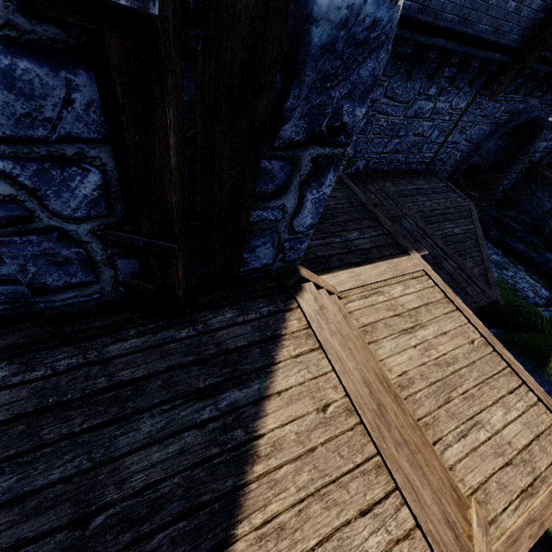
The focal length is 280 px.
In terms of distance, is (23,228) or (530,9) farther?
(530,9)

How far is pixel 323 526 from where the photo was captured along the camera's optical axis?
177cm

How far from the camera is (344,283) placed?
12.7 feet

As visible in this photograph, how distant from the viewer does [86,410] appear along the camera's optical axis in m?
1.88

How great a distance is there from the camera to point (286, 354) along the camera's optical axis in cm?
246

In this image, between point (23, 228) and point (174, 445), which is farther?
point (174, 445)

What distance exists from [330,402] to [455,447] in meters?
1.62

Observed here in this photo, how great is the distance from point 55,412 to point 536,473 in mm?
4389

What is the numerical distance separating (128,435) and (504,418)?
3.85 m

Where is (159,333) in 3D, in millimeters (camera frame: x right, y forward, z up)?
(-979, 2328, -484)

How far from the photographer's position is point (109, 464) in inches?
68.2

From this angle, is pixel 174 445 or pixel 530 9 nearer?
pixel 174 445

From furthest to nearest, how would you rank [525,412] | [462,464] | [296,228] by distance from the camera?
[525,412] > [462,464] > [296,228]

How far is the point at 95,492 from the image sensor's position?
1641mm

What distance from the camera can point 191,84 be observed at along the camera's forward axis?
1.35 meters

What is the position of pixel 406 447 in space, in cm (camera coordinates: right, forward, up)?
(102, 215, -134)

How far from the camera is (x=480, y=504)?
8.30 ft

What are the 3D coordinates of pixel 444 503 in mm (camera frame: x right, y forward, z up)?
(1204, 1971, -1623)

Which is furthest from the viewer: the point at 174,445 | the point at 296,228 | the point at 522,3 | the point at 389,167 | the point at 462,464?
the point at 389,167

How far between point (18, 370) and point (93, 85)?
6.40 ft

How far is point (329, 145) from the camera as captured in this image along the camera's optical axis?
77.5 inches

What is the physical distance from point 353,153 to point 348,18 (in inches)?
360

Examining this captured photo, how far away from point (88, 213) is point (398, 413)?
292 centimetres
